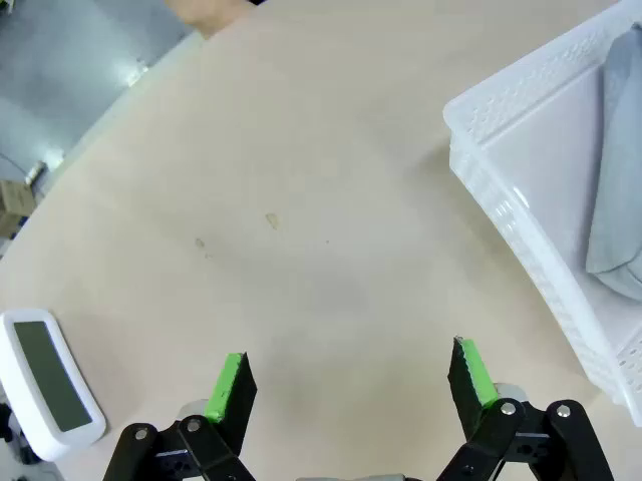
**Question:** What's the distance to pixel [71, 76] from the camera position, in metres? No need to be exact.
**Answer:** About 1.19 m.

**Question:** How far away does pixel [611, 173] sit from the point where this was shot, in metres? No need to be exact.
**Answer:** The camera is 0.21 m from pixel [611, 173].

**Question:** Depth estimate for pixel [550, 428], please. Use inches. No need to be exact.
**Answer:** The camera is 3 in from pixel [550, 428].

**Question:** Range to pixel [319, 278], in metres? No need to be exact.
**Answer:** About 0.25 m.

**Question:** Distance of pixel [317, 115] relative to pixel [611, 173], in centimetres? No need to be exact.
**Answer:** Around 23 cm, point to point.

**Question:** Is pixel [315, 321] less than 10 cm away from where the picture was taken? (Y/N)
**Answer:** N

